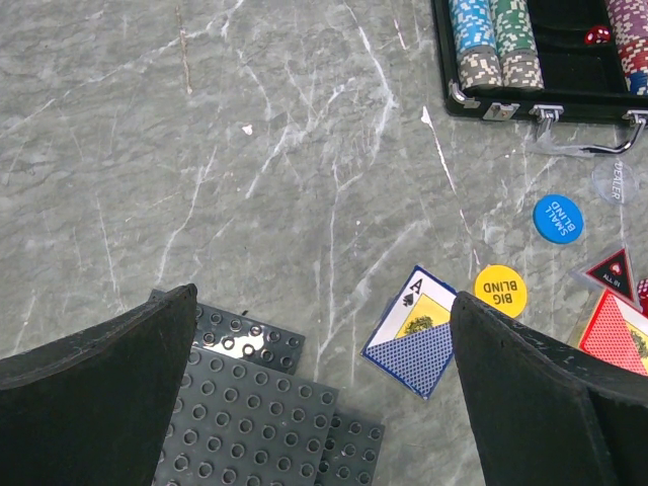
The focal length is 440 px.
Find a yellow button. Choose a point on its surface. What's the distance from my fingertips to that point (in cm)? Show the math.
Where the fingertips would meet: at (322, 297), depth ~ 14.9 cm
Yellow button: at (500, 286), depth ~ 39.5 cm
Ahead = object depth - fingertip depth = 39.5 - 14.9 = 24.6 cm
Right of the fingertips ~ 15.2 cm
Down from the fingertips ~ 1.9 cm
Straight-line distance = sqrt(ahead**2 + right**2 + down**2) = sqrt(24.6**2 + 15.2**2 + 1.9**2) = 29.0 cm
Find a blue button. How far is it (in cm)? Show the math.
Position in the image: (557, 215)
Opposite edges: (539, 201), (576, 237)
Apparent size = sqrt((576 - 539)**2 + (237 - 201)**2) = 52 px
True size ~ 4.9 cm
Distance from the camera = focal length * true size / apparent size = 440 * 4.9 / 52 = 41.5 cm
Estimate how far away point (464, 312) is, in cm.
13.4
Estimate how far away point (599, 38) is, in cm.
47.4
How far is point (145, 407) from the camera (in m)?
0.109
